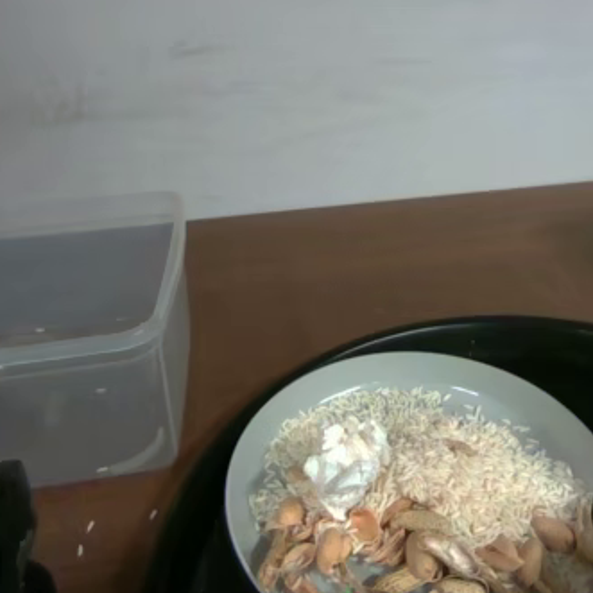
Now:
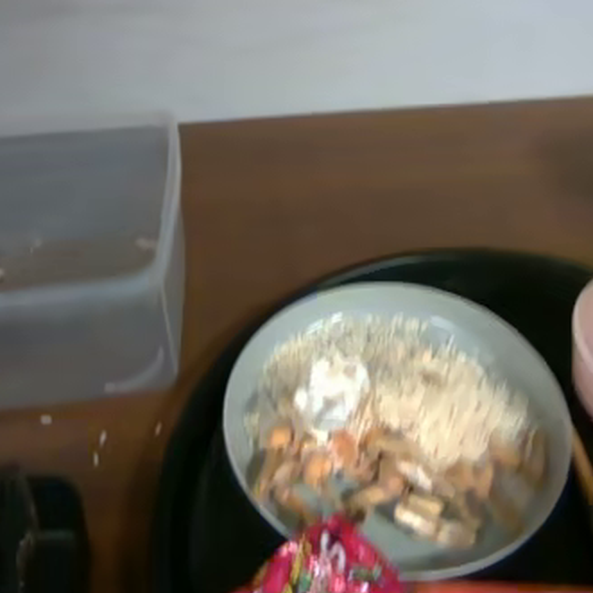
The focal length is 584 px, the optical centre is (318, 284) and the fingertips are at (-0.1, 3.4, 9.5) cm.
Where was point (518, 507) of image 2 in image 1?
[577, 592]
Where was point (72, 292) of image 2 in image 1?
[64, 348]
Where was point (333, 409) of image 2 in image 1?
[349, 476]
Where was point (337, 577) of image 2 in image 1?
out of view
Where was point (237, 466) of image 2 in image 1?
[240, 548]
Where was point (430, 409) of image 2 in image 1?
[461, 480]
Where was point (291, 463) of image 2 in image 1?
[303, 544]
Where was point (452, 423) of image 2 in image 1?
[487, 496]
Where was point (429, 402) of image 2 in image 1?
[458, 473]
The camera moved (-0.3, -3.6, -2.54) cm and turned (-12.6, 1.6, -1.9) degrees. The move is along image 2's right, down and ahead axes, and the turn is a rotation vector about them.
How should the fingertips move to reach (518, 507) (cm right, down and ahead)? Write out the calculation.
Same point in image 1: (577, 592)
Lens distortion: small
With the camera's turn undone = (577, 592) rotated by (12.6, -1.6, 1.9) degrees = (530, 447)
Shift in y = 447 − 507 = -60 px
Pixels from centre = 447 − 284 = 163 px
Depth = (focal length × move down − pixels from centre × move ahead) ÷ shift = (584 × (-3.6) − 163 × (-2.54)) ÷ (-60) = (-2102.4 − (-414.02)) ÷ (-60) = -1688.38 ÷ (-60) = 28.1 cm
Right of the camera = (x − centre x) × depth ÷ focal length = (518 − 318) × 28.1 ÷ 584 = 9.6 cm
Down from the camera = (y − centre y) × depth ÷ focal length = (507 − 284) × 28.1 ÷ 584 = 10.7 cm
From the fingertips = (right, down, depth) − fingertips = (9.6, 10.7, 28.1) − (-0.1, 3.4, 9.5) = (9.7, 7.3, 18.6) cm
If I closed now, would that point be between the fingertips? no
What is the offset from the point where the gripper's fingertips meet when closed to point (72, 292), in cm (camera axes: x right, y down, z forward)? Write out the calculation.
Same point in image 1: (64, 348)
Lens distortion: small
With the camera's turn undone = (64, 348) rotated by (12.6, -1.6, 1.9) degrees = (44, 210)
Shift in y = 210 − 292 = -82 px
Pixels from centre = 210 − 284 = -74 px
Depth = (focal length × move down − pixels from centre × move ahead) ÷ shift = (584 × (-3.6) − (-74) × (-2.54)) ÷ (-82) = (-2102.4 − 187.96) ÷ (-82) = -2290.36 ÷ (-82) = 27.9 cm
Right of the camera = (x − centre x) × depth ÷ focal length = (72 − 318) × 27.9 ÷ 584 = -11.8 cm
Down from the camera = (y − centre y) × depth ÷ focal length = (292 − 284) × 27.9 ÷ 584 = 0.4 cm
From the fingertips = (right, down, depth) − fingertips = (-11.8, 0.4, 27.9) − (-0.1, 3.4, 9.5) = (-11.7, -3.0, 18.4) cm
If I closed now, would that point be between the fingertips? no
